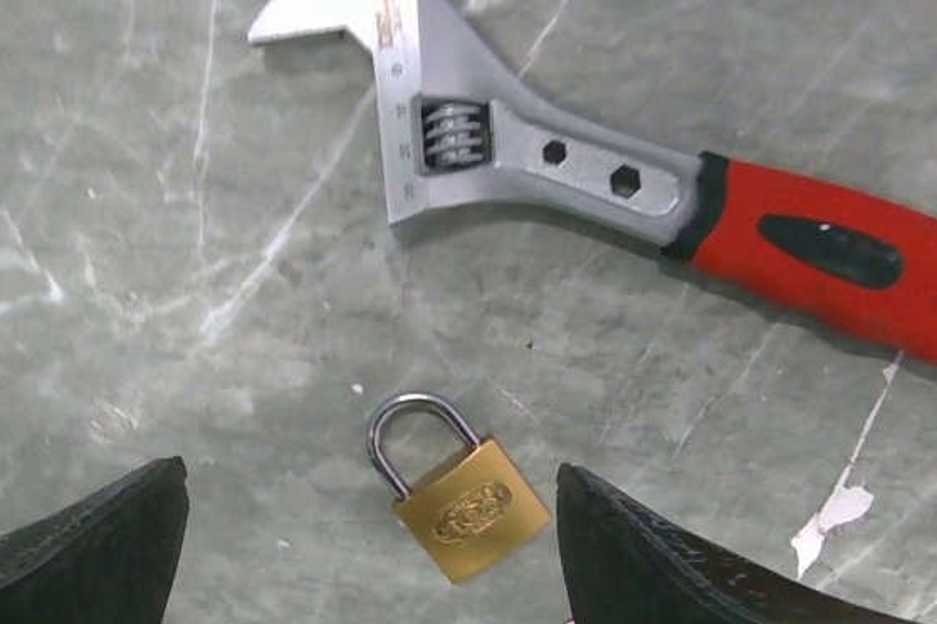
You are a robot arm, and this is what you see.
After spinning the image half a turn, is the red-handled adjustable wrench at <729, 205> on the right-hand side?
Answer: no
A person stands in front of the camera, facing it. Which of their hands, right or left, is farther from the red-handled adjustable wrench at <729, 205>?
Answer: right
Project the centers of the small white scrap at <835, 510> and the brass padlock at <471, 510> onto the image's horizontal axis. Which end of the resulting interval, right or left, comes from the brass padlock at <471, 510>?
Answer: left
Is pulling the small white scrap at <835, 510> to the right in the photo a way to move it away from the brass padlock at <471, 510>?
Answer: yes
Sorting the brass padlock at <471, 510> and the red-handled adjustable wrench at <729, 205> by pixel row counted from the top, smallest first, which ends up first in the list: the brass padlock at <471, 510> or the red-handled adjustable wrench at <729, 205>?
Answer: the red-handled adjustable wrench
